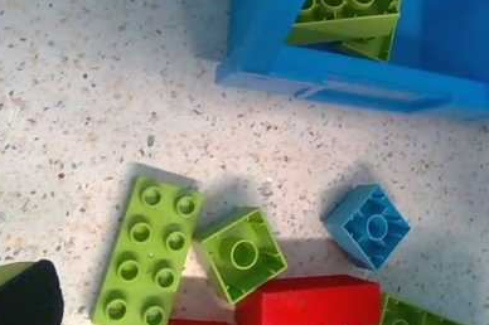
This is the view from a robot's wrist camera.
Query: The small green brick at <238, 243> stays put; if you carried the blue brick at <367, 224> there, would you move it right or left across the image?
Result: Left.
Query: Hey, quick question: would the blue brick at <367, 224> be narrow enough for the gripper if the fingers open to 6.7 centimeters?
Result: Yes.
